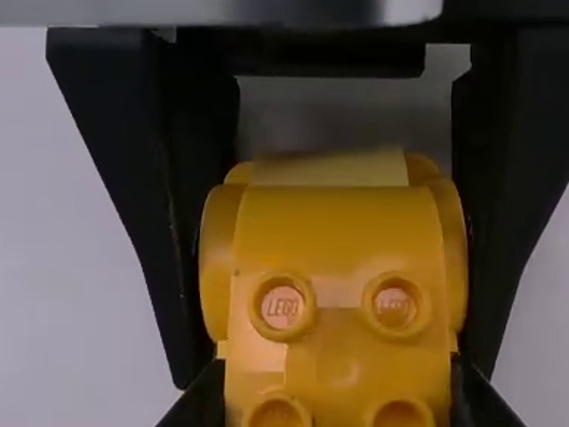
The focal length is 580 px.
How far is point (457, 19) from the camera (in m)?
0.09
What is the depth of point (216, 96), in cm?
12.7
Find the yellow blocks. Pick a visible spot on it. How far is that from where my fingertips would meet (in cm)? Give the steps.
Where the fingertips would meet: at (336, 390), depth: about 9.5 cm
Yellow blocks: at (338, 334), depth: about 8.5 cm
Forward = object depth - fingertip depth = 8.5 - 9.5 = -1.0 cm
Right of the fingertips: about 0.0 cm
Down from the fingertips: about -1.2 cm
Straight-line distance = sqrt(forward^2 + right^2 + down^2) = sqrt((-1.0)^2 + 0.0^2 + (-1.2)^2) = 1.6 cm
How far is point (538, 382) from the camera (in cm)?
13.5
